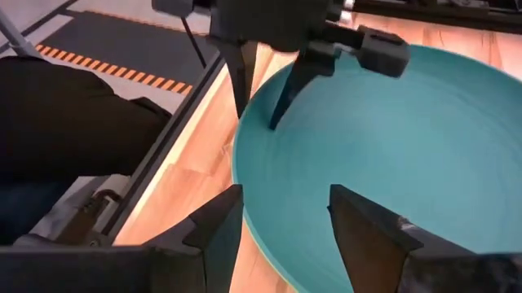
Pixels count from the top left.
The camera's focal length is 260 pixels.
<question>How far left or right should I steer the arm to line up with the teal plate at pixel (x=410, y=138) in m?</question>
<answer>right 0.129 metres</answer>
<question>Tell me the distance from the viewpoint to the teal plate at pixel (x=410, y=138). Answer in m.</question>
<answer>0.245 metres</answer>
